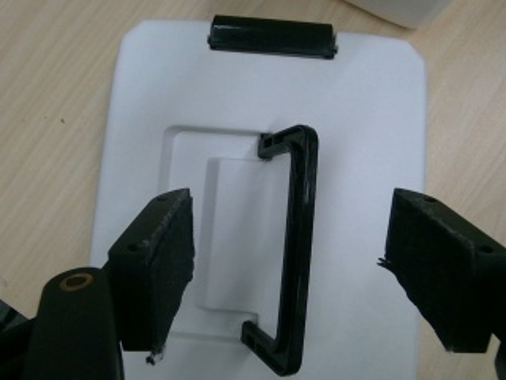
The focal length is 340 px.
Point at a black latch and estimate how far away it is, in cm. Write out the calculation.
Location: (274, 37)
Edge pixels: (211, 32), (334, 42)
Size in pixels = sqrt((334 - 211)^2 + (42 - 32)^2) = 123 px
True size: about 6.8 cm
Distance = focal length * true size / size in pixels = 340 * 6.8 / 123 = 18.8 cm
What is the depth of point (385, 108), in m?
0.188
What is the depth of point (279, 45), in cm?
18.8
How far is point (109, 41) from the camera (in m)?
0.219
